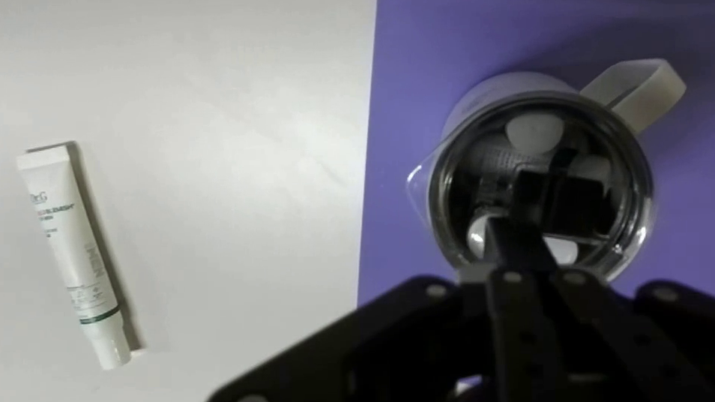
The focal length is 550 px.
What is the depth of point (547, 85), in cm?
23.9
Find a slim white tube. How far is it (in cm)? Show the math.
Position in the image: (43, 165)
Edge pixels: (40, 150), (111, 368)
Size in pixels = √((111 − 40)² + (368 − 150)²) = 229 px
Actual size ≈ 14.3 cm
Distance from the camera = focal length × actual size / size in pixels = 550 × 14.3 / 229 = 34.3 cm
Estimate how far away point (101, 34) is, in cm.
30.9
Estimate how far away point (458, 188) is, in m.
0.216
